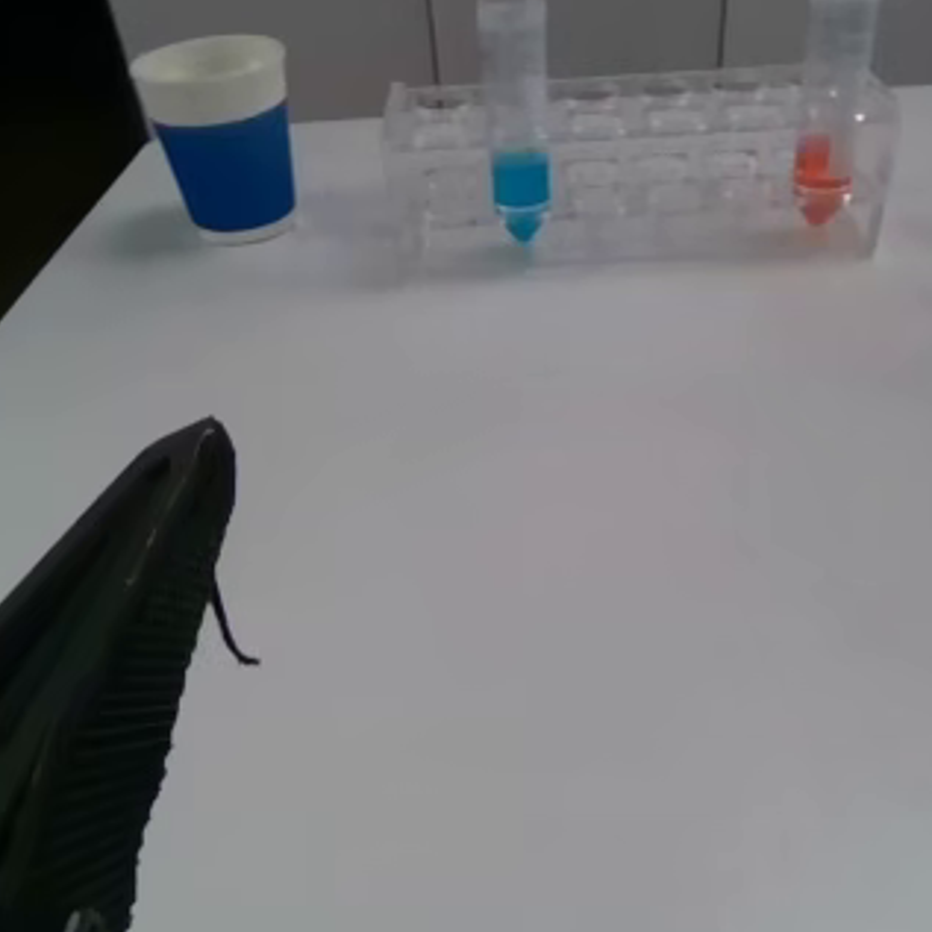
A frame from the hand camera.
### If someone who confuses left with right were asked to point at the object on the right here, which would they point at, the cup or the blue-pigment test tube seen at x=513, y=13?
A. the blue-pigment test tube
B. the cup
B

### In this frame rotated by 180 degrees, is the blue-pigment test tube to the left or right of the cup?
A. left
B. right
A

